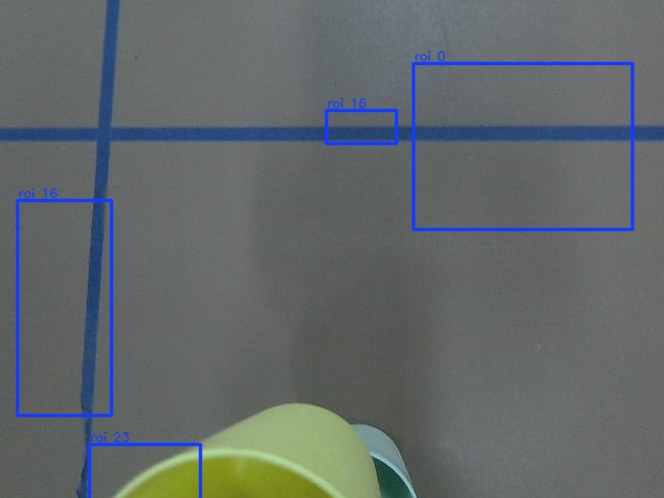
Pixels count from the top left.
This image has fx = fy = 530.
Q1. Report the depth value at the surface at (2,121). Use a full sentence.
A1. The surface at (2,121) sits 14.5 inches from the camera.

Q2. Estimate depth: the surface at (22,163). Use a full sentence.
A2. The z-distance from the camera to the surface at (22,163) is 14.4 inches.

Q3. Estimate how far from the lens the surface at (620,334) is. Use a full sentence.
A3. The distance from the camera to the surface at (620,334) is 12.1 inches.

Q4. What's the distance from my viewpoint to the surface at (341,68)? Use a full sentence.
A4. The estimated depth of the surface at (341,68) from the camera is 13.0 inches.

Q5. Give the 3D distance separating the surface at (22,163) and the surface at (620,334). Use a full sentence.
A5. Measured in 3D, the distance from the surface at (22,163) to the surface at (620,334) is 15.7 inches.

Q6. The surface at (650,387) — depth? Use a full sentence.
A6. The camera is separated from the surface at (650,387) by 12.0 inches.

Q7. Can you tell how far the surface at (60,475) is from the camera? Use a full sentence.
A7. In camera coordinates, the surface at (60,475) has a depth of 14.3 inches.

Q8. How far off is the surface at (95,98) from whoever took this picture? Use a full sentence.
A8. The distance from the camera to the surface at (95,98) is 14.1 inches.

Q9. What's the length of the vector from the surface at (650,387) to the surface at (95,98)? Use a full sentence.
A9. The direct distance between the surface at (650,387) and the surface at (95,98) works out to 15.4 inches.

